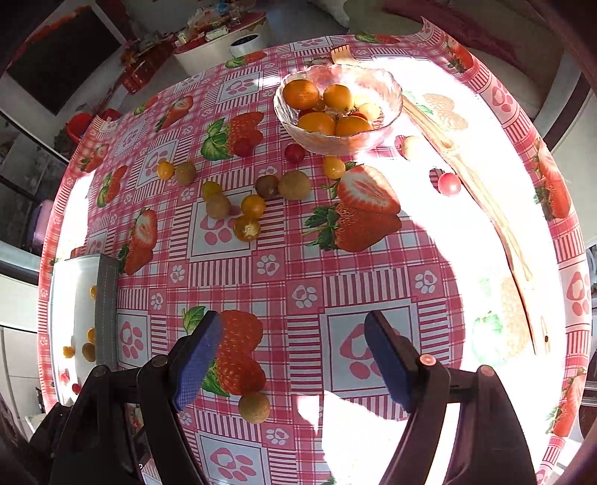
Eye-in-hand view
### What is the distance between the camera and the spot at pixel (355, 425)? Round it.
14 cm

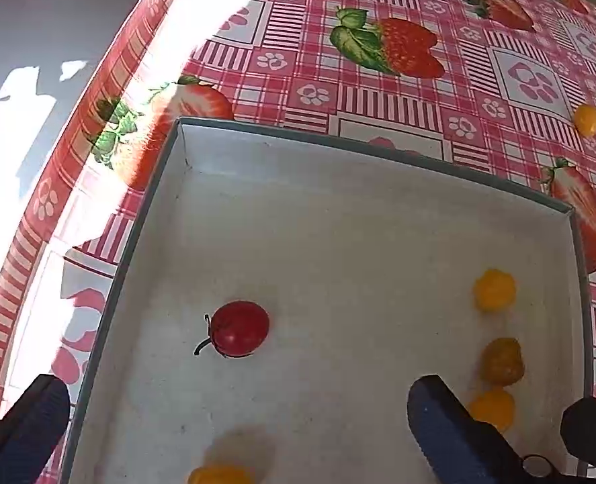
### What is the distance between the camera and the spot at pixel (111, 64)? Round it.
18 cm

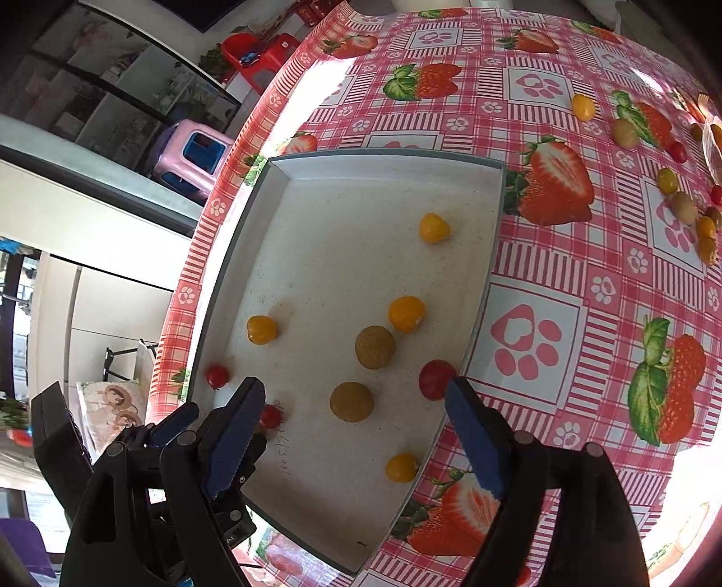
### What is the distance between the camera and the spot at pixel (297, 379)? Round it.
20 cm

